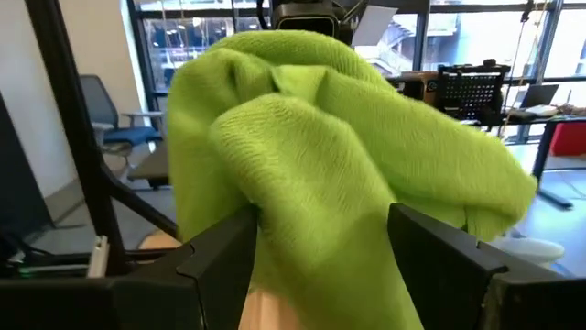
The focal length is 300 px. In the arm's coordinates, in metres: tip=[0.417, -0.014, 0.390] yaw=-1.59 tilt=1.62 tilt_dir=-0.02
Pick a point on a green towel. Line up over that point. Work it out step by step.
Green towel: at (299, 138)
Spot straight below the gripper: (327, 235)
Gap right in the image ≈ -0.010 m
Gap up in the image ≈ 0.015 m
Image right, in the arm's axes = (cos(yaw), sin(yaw)) = (cos(-1.59), sin(-1.59)) = (-0.019, -1.000)
Image up, in the arm's axes = (-sin(yaw), cos(yaw)) = (1.000, -0.019)
Move = gap right × image right + gap up × image up = -0.010 × (-0.019, -1.000) + 0.015 × (1.000, -0.019) = (0.015, 0.010) m
Goal = tip + move = (0.417, -0.014) + (0.015, 0.010) = (0.432, -0.004) m
Distance to move = √(0.015² + 0.010²) = 0.018 m
Already lined up (within 0.02 m)? 0.018 < 0.02, so yes
